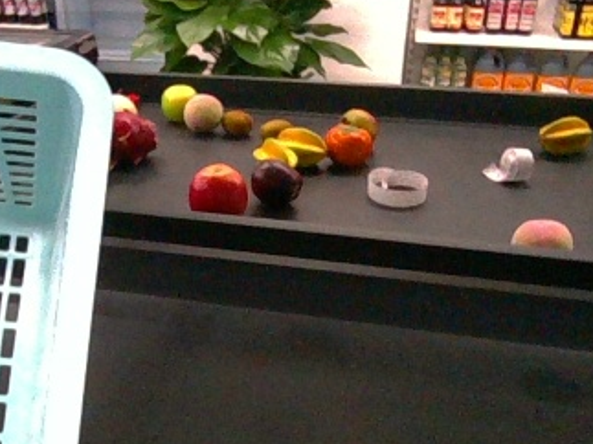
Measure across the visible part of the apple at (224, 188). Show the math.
True size: about 9.1 cm
Opposite edges: (190, 188), (246, 188)
Size in the image = 246 - 190 = 56 px
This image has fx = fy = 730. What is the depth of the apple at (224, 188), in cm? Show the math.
Depth = focal length * true size / size in the image = 730 * 9.1 / 56 = 118.6 cm
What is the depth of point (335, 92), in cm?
160.0
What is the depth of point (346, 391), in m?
0.796
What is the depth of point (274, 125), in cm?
142.5
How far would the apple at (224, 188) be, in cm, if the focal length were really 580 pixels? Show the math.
Depth = focal length * true size / size in the image = 580 * 9.1 / 56 = 94.2 cm
